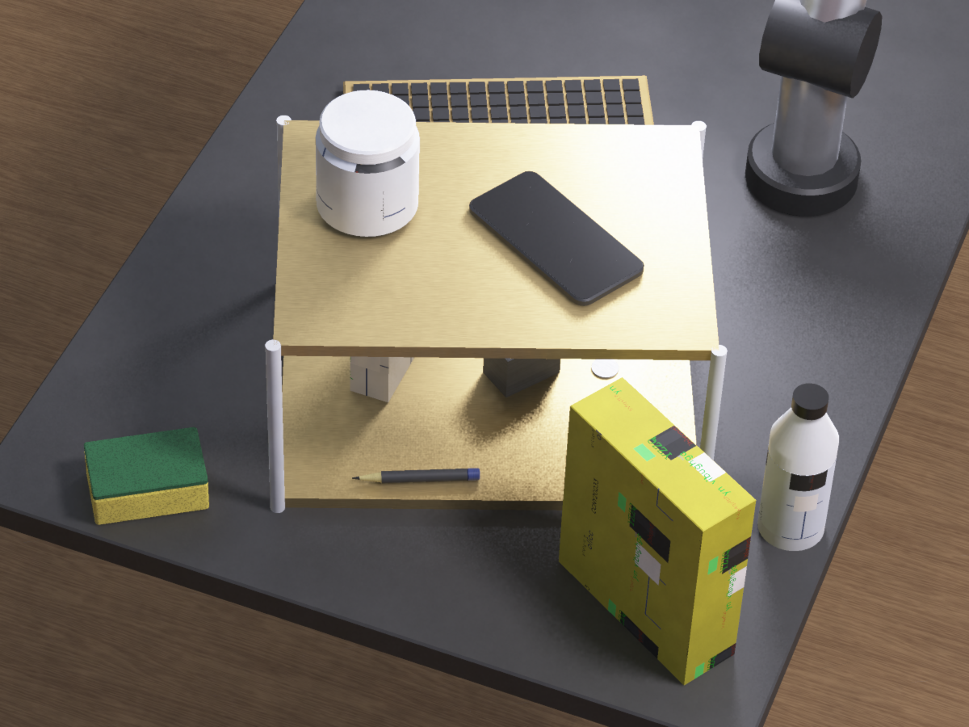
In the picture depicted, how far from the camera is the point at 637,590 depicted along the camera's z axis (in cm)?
255.2

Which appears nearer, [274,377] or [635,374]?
[274,377]

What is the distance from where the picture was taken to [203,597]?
3.590m

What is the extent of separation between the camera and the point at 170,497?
8.707 feet

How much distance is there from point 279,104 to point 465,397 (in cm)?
44.1

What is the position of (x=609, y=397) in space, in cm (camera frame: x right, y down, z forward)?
(10.1, 2.8, 251.3)

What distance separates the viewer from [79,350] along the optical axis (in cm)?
280.4

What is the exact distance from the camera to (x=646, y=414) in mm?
2502

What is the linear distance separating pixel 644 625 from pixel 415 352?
0.297 meters

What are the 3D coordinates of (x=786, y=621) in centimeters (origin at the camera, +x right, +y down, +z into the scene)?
(25.4, 21.8, 261.0)

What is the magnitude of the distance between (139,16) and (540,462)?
5.828ft

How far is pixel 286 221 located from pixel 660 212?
0.321 meters

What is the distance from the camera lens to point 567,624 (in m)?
2.600

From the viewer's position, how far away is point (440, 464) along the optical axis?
2.705 metres

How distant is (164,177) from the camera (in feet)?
13.392

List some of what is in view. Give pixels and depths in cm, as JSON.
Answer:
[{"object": "bottle", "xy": [799, 472], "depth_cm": 259.2}, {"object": "pen", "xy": [422, 476], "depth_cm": 268.2}]

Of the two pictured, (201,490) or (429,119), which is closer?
(201,490)
